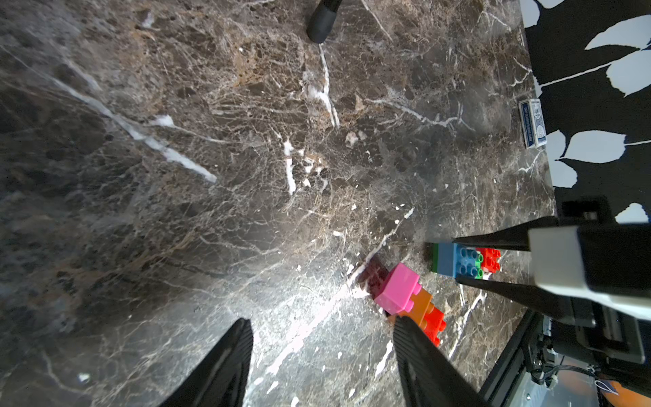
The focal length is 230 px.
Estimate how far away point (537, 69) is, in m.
0.58
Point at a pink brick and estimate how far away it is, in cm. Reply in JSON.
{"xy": [401, 284], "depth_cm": 18.9}
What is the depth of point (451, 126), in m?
0.32
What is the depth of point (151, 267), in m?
0.12
